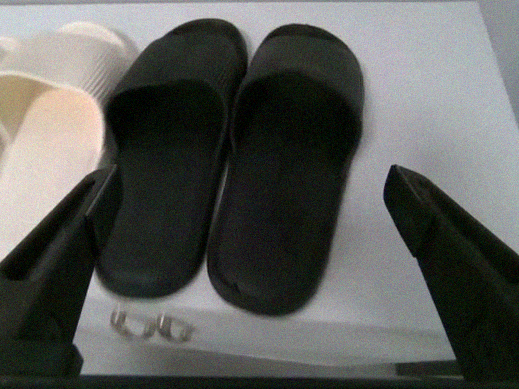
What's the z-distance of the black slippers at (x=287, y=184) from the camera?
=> 10.5 inches or so.
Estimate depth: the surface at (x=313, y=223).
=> Close to 10.2 inches.
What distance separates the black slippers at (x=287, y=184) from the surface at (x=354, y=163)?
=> My estimate is 3.3 inches.
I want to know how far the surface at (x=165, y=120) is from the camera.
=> 11.4 inches or so.
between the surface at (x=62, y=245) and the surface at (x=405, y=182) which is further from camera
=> The surface at (x=405, y=182) is deeper.
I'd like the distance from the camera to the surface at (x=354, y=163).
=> Roughly 12.6 inches from the viewpoint.
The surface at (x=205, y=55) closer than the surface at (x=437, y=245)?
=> No.
